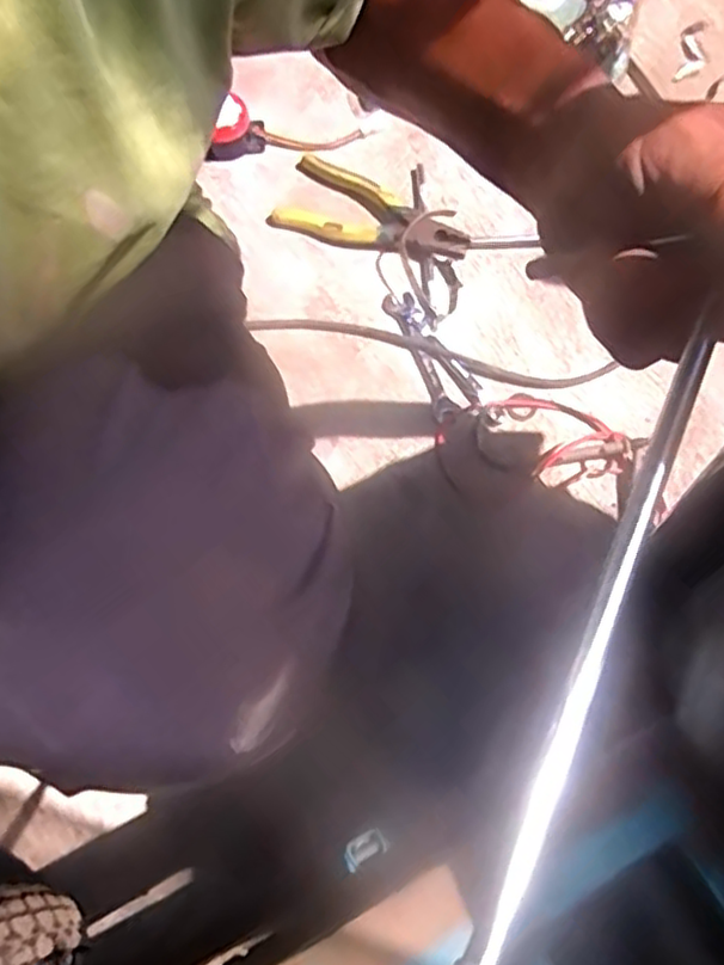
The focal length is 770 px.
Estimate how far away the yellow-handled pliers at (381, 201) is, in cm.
79.0
